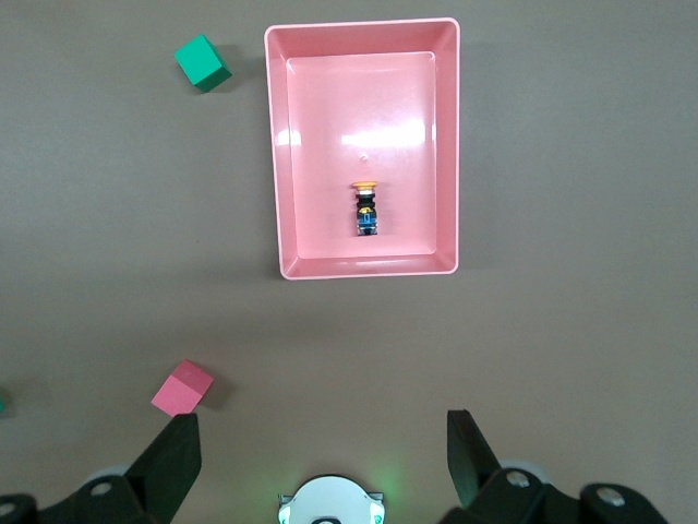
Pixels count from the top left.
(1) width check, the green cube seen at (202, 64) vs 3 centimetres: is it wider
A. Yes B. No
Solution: A. Yes
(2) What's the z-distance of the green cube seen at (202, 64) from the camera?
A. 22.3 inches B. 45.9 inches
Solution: A. 22.3 inches
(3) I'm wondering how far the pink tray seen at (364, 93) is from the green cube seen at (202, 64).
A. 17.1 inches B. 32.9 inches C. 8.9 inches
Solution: C. 8.9 inches
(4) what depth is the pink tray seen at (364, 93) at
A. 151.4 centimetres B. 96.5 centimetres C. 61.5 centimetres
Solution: C. 61.5 centimetres
